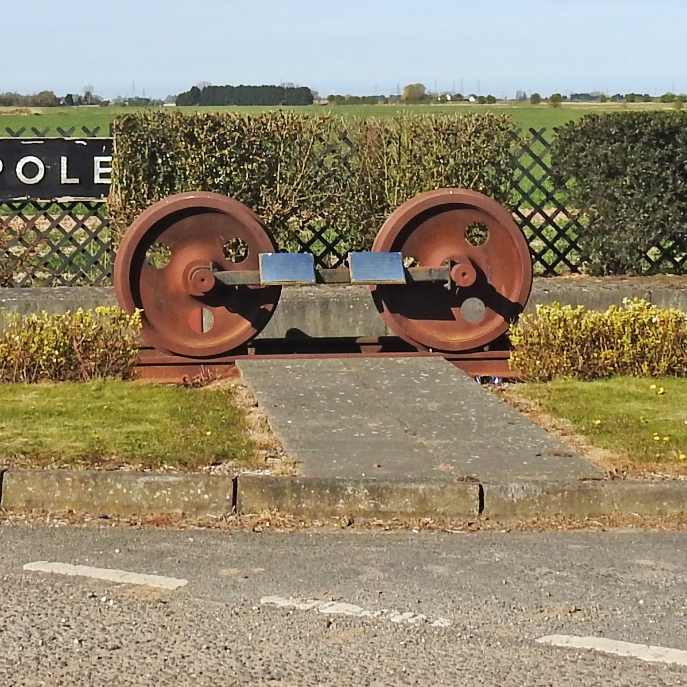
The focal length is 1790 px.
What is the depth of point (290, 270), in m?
11.352
